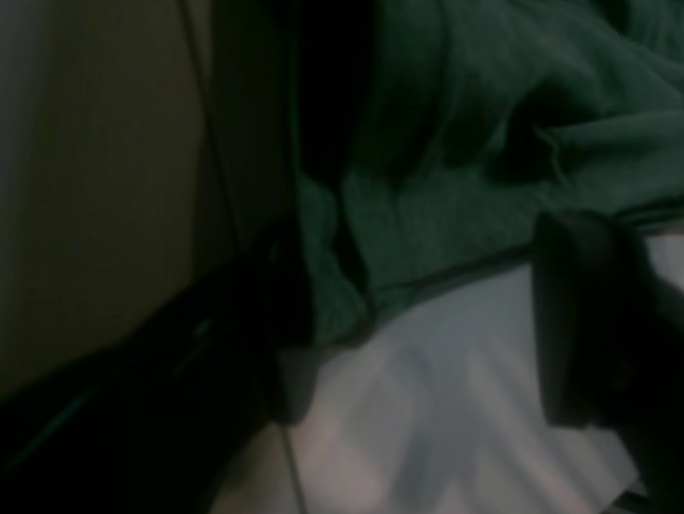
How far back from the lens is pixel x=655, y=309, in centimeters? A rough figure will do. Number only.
7
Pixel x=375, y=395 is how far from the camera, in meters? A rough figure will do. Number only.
0.13
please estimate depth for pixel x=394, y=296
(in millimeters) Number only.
126
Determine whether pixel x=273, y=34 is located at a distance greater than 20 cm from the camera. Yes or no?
no
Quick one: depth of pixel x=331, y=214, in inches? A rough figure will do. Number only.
5
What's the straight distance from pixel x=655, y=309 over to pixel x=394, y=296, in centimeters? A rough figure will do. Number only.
7
